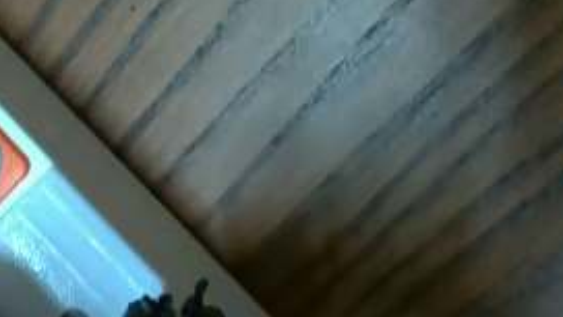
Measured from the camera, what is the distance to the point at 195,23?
0.370ft

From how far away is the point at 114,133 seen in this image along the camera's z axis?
0.121 metres

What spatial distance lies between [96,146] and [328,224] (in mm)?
42

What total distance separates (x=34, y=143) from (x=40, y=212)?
11 millimetres

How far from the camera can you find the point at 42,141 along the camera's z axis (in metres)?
0.106

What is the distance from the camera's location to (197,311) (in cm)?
9.0

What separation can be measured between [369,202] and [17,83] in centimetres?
6.3

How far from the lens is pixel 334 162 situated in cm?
11.3

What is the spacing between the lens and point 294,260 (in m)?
0.118

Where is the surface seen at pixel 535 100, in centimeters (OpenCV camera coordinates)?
(3.7, -0.9, 10.4)

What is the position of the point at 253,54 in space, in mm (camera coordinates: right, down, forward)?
(-5, -17, 112)

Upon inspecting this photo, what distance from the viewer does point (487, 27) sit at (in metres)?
0.103

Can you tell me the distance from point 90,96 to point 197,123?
0.021 m

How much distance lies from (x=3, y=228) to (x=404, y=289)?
65 mm

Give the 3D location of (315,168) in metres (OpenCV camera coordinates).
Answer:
(0.005, 0.001, 0.114)

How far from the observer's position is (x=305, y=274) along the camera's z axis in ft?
0.387

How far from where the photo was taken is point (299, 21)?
0.357ft

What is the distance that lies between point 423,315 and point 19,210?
0.067 m
